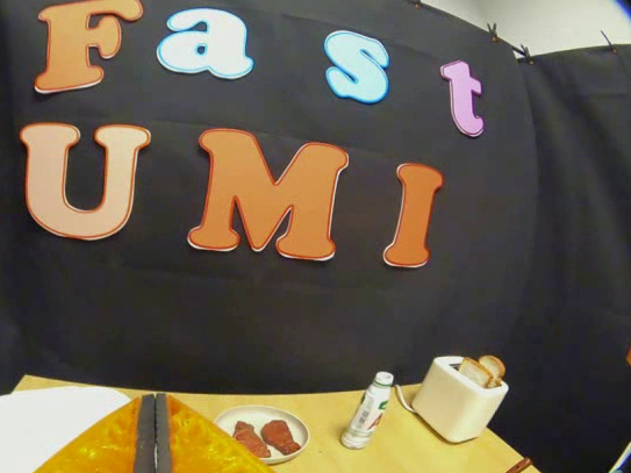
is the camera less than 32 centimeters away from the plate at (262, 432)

Nope

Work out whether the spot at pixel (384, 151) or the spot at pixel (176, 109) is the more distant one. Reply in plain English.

The farther one is the spot at pixel (384, 151).

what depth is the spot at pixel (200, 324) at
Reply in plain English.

I'd say 80.4 centimeters.

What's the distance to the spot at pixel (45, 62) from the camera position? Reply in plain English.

It's 57.8 centimeters away.

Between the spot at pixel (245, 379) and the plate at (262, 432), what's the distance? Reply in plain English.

The distance is about 26.5 centimeters.

